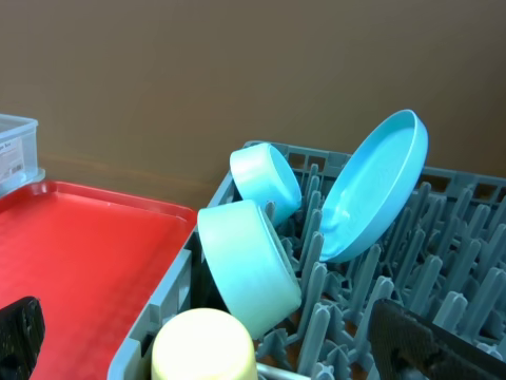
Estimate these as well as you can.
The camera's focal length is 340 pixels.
Q: I'm aiming for the pale blue bowl at [374, 184]: left or right from here?
a) right
b) left
A: a) right
Q: Can you tell how far the pale blue bowl at [374, 184] is from the camera?
a) 40.2 centimeters
b) 188.8 centimeters
c) 18.5 centimeters
d) 87.1 centimeters
A: a) 40.2 centimeters
